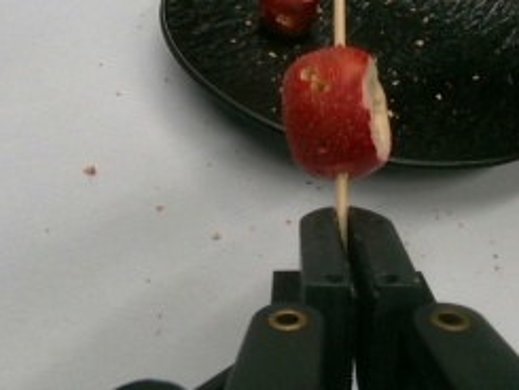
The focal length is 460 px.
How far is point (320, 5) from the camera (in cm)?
25.7
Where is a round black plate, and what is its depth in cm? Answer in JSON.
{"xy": [479, 66], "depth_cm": 23.7}
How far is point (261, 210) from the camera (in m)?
0.172
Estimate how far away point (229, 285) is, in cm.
15.1
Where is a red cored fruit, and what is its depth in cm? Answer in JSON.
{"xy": [333, 94], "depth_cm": 8.4}
